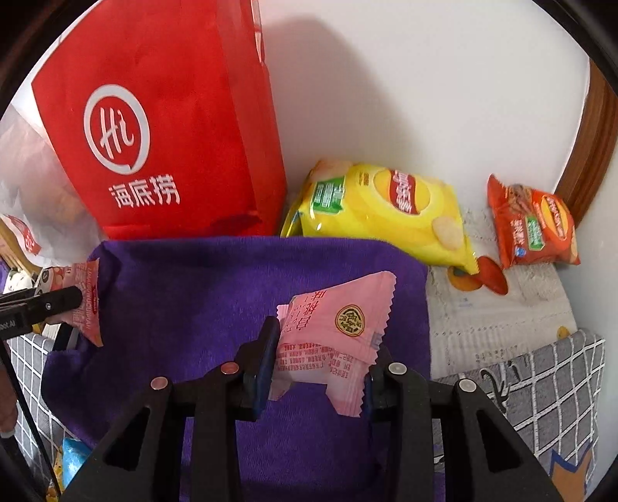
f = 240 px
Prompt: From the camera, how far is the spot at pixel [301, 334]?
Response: 0.097 m.

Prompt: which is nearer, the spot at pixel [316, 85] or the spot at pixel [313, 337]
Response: The spot at pixel [313, 337].

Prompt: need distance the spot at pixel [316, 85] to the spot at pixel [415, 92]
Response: 0.106 m.

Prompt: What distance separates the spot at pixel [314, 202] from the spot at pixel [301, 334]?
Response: 0.133 m.

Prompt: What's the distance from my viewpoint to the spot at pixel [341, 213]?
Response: 0.197 m.

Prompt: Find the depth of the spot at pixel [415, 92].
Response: 0.188 m.

